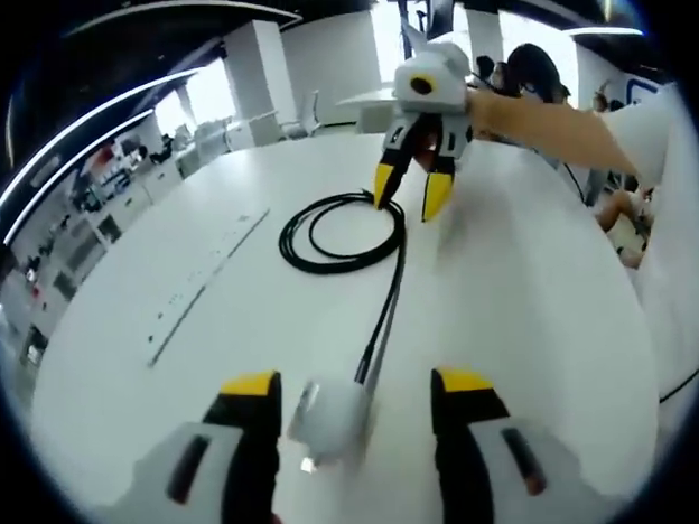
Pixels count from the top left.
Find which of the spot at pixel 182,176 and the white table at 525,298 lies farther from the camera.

spot at pixel 182,176

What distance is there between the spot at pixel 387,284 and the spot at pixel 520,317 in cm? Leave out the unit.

13.2

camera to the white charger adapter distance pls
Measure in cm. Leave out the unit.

10.8

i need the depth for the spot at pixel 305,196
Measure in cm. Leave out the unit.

38.2

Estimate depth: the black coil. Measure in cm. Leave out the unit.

29.4

